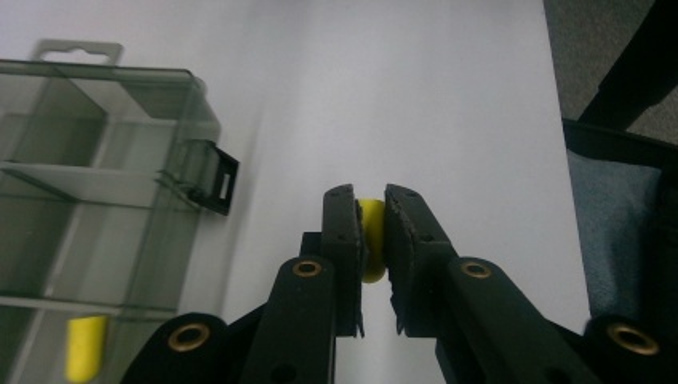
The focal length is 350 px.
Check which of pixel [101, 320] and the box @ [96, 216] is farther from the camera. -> the box @ [96, 216]
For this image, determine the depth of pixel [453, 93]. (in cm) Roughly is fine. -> about 19 centimeters
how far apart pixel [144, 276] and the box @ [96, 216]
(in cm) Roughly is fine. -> about 7 centimeters
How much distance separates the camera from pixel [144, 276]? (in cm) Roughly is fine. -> about 12 centimeters
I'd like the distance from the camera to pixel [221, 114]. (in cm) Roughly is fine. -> about 19 centimeters
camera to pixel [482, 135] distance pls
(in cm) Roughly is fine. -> about 18 centimeters
